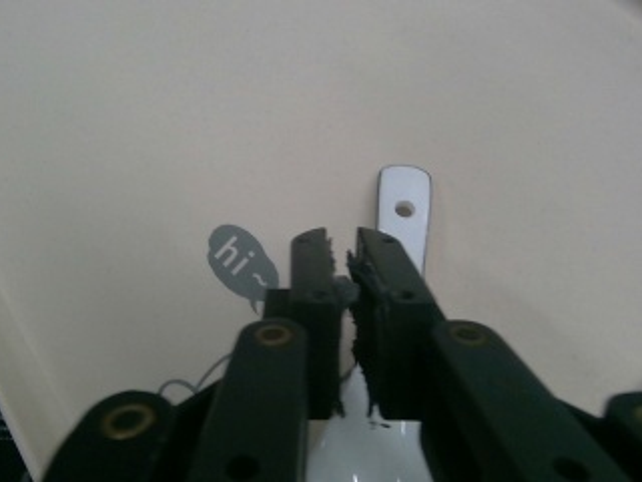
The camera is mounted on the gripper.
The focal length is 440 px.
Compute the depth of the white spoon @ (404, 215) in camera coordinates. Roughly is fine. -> 0.15 m.
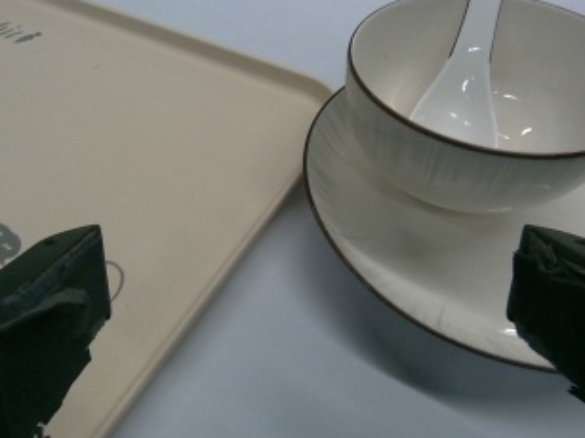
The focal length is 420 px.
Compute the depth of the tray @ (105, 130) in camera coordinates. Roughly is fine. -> 0.24 m.
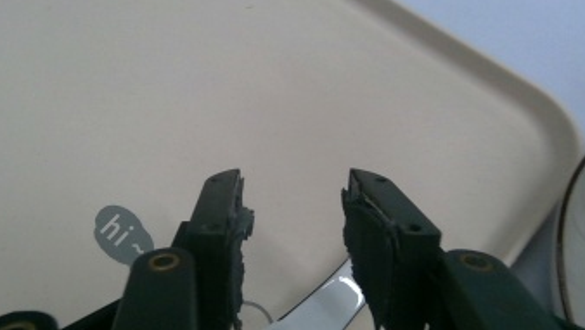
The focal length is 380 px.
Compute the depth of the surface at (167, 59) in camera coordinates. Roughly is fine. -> 0.20 m.
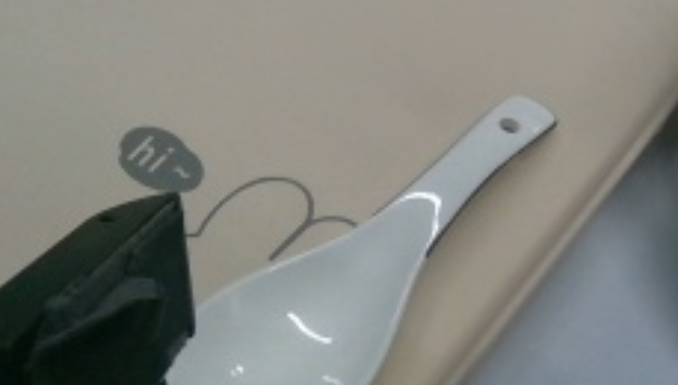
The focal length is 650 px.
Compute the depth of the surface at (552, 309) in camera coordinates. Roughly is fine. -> 0.17 m.
